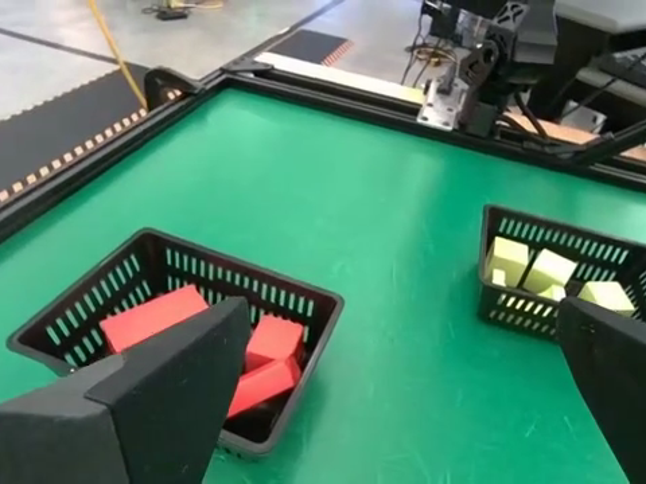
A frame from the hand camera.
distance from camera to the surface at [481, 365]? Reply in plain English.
The estimated depth of the surface at [481, 365] from the camera is 32.8 centimeters.

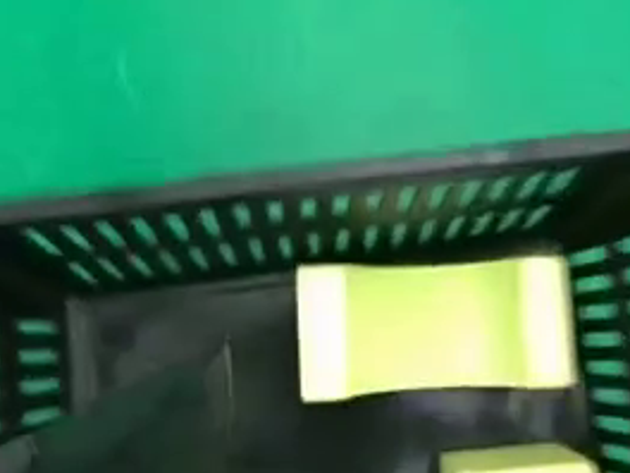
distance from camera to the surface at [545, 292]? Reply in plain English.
The estimated depth of the surface at [545, 292] from the camera is 15.7 centimeters.

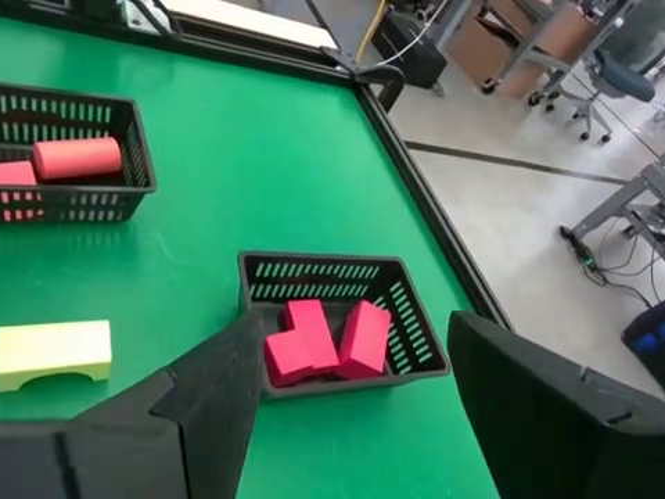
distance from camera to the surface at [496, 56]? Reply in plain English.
The estimated depth of the surface at [496, 56] from the camera is 333.6 centimeters.

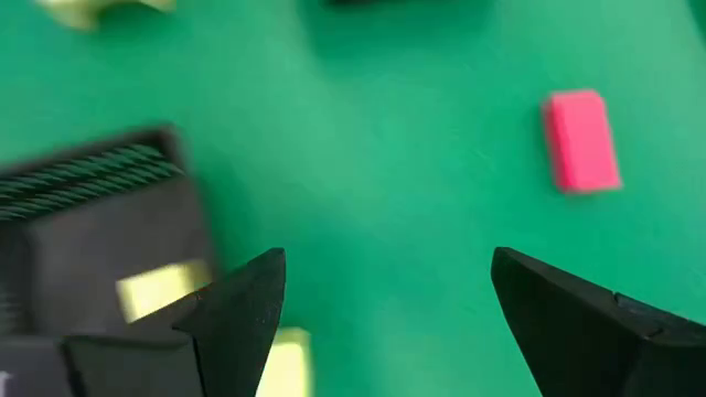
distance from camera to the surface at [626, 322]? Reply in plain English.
The estimated depth of the surface at [626, 322] from the camera is 6.1 centimeters.

